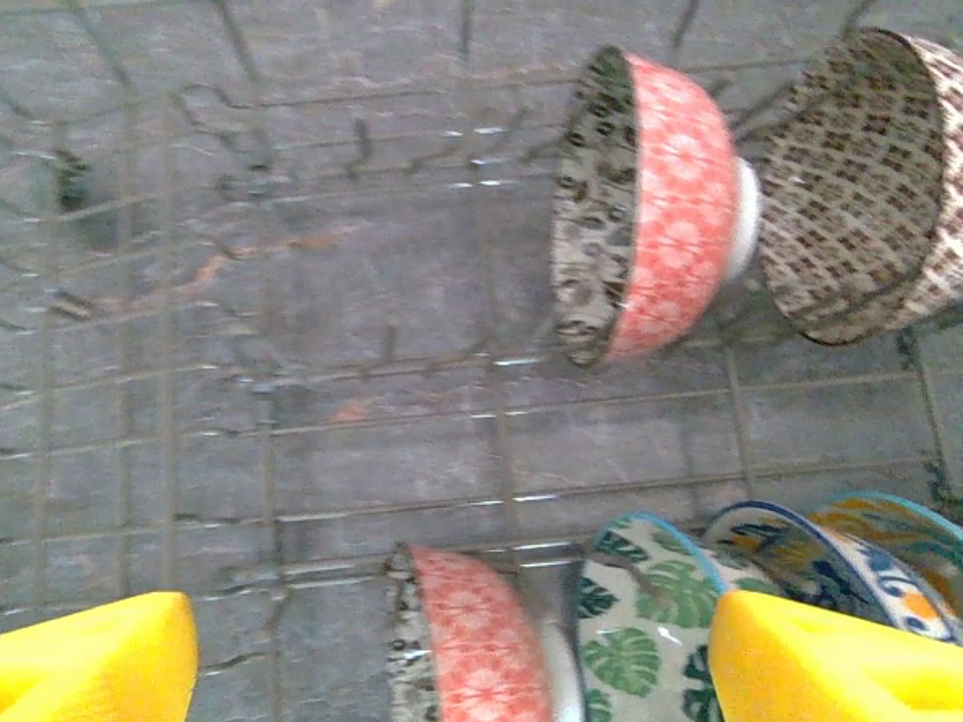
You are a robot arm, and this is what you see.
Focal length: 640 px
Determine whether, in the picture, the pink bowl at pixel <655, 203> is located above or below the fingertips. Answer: Above
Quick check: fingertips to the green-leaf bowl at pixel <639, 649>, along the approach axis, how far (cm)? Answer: 12.8
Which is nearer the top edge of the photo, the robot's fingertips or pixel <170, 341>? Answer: Pixel <170, 341>
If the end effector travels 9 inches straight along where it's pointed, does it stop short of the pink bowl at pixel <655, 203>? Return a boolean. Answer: False
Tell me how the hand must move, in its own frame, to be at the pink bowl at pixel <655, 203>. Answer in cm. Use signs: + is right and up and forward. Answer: [6.1, 3.8, 12.4]
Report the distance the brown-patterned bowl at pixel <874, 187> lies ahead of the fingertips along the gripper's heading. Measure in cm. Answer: 22.2
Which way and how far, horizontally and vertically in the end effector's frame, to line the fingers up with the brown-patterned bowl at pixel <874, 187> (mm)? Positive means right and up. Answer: [189, 29]
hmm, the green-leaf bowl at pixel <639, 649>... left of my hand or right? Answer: right
